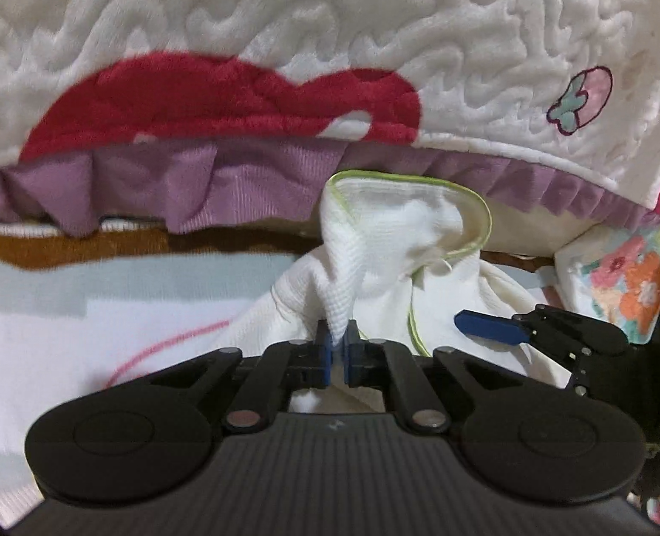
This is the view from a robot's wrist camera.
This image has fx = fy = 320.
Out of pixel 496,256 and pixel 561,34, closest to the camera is pixel 561,34.
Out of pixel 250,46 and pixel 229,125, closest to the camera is pixel 250,46.
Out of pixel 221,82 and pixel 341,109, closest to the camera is pixel 221,82.
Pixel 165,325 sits 4.8 inches from the camera.
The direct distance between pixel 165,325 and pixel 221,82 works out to 3.9 inches.
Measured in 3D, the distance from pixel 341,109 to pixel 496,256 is 10.2 inches.
